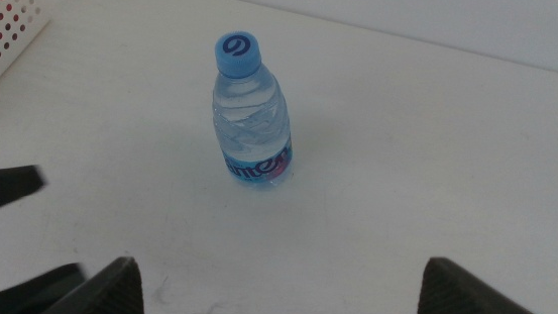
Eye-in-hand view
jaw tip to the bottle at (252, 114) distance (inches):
9.6
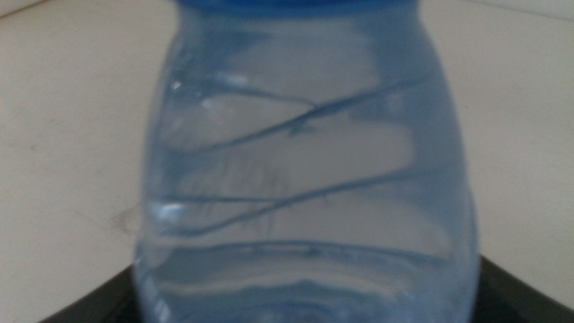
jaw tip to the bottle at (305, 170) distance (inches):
4.5
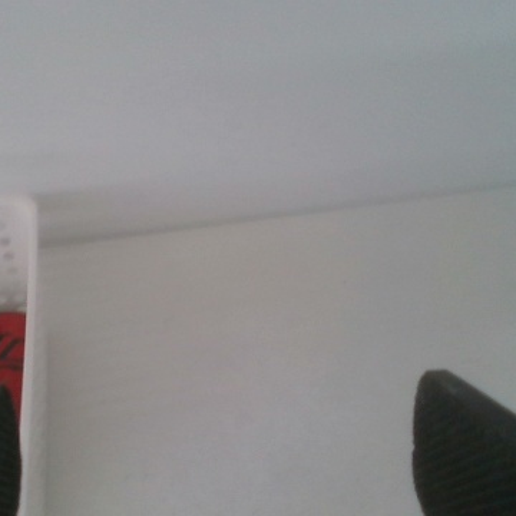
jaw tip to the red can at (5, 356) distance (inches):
16.2
